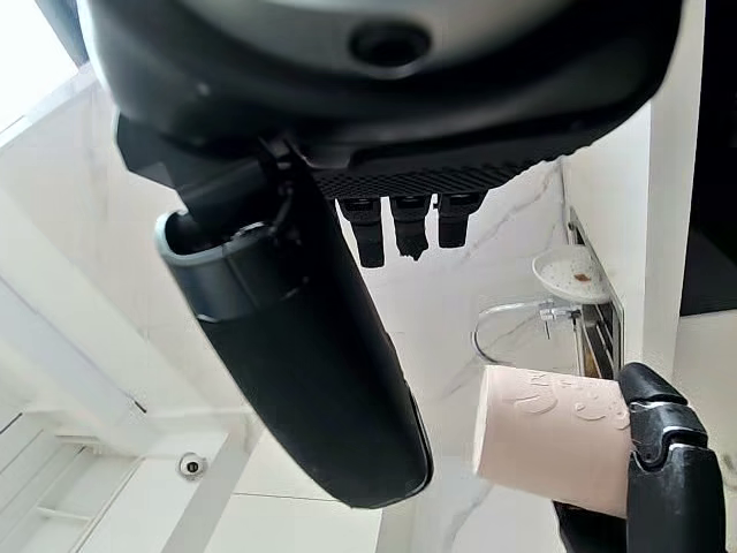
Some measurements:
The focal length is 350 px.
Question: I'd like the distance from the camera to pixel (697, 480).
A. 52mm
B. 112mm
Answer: B

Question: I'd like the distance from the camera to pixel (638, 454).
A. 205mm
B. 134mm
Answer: B

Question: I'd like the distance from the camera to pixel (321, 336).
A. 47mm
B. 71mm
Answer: B

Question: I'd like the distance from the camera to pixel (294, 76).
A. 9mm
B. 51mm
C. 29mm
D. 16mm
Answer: B

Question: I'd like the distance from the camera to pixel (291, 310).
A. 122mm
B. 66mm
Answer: B

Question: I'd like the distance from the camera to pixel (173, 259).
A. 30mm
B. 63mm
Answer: B

